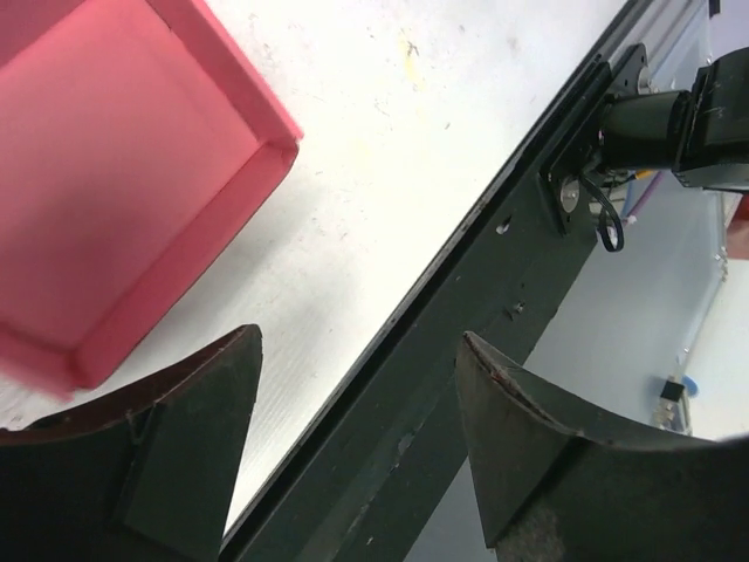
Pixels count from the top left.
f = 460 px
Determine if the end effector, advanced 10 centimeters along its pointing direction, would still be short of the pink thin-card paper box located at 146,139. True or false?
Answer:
false
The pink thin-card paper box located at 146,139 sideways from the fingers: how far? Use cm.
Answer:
About 8.1 centimeters left.
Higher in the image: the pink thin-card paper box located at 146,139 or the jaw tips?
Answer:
In the image, the pink thin-card paper box located at 146,139 appears higher than the jaw tips.
